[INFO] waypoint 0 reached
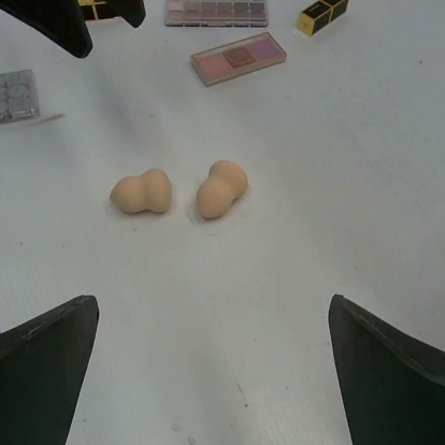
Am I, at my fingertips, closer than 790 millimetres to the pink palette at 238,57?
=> Yes
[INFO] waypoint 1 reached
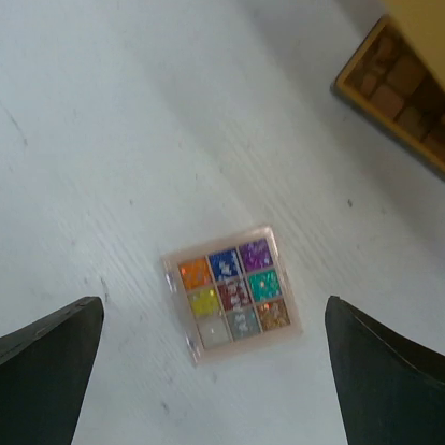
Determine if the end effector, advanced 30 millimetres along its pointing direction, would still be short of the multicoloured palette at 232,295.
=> Yes
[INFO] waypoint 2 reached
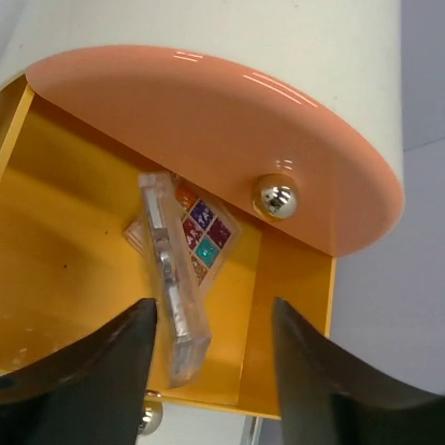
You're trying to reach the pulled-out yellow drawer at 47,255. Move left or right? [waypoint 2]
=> Left
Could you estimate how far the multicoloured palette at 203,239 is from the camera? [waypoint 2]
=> 293 millimetres
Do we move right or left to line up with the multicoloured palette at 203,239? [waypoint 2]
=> Left
